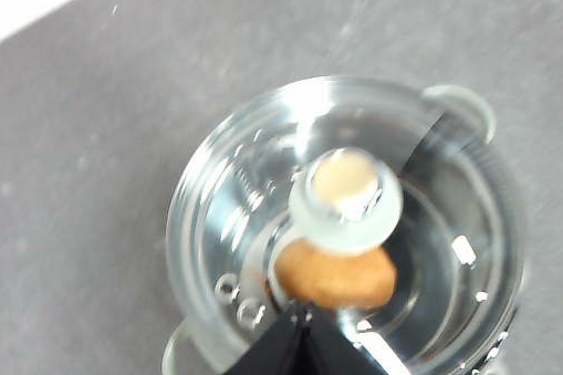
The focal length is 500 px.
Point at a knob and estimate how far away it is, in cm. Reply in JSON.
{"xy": [345, 199], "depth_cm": 29.3}
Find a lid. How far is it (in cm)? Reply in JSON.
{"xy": [448, 250], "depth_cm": 42.4}
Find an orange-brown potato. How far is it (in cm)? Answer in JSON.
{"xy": [335, 275], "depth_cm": 34.7}
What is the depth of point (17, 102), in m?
0.593
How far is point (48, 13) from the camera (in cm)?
64.5
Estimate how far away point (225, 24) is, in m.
0.617
